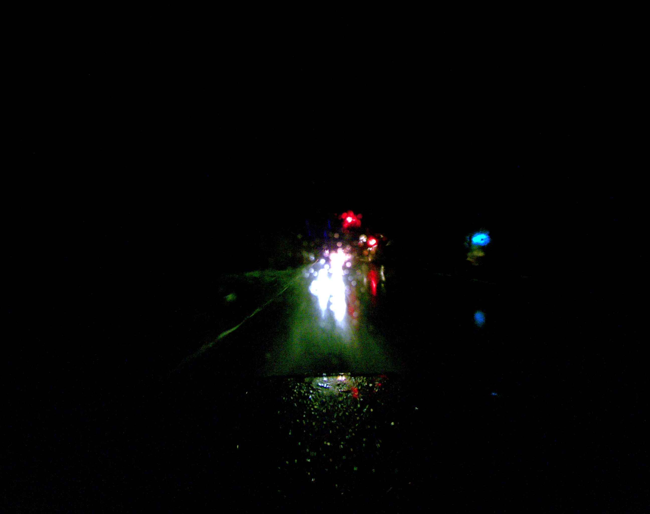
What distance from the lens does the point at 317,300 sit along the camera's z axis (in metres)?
8.31

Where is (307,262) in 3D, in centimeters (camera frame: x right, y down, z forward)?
(-260, 47, 3131)

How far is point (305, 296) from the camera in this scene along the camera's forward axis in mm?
9313

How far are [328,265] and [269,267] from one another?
255 inches

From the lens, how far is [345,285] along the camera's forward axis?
12.0 metres

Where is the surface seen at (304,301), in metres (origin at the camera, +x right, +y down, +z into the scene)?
(-0.80, 1.53, 8.30)

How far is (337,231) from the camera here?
51116 mm

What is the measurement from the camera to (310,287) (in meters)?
11.6

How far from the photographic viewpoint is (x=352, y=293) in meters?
9.52

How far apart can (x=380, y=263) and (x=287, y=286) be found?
18.2m

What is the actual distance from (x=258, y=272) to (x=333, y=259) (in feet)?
26.7

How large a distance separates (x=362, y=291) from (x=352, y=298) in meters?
1.61

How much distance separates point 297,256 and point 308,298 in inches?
865

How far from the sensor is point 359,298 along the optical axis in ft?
27.9

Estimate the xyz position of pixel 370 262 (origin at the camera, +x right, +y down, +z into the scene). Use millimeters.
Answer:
(6344, 376, 32548)

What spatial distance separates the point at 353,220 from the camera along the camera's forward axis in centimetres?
3505

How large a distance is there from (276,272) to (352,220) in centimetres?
1766

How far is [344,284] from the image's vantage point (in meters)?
12.3
